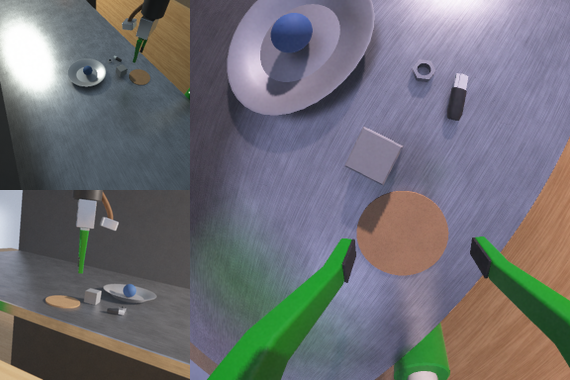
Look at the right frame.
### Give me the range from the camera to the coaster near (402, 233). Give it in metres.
About 0.220 meters.

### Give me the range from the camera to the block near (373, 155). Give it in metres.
About 0.175 meters.

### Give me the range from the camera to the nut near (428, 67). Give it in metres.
About 0.184 meters.

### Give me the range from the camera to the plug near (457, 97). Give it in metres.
About 0.179 meters.

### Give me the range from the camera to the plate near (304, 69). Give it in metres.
About 0.197 meters.

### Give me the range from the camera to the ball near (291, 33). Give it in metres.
About 0.155 meters.

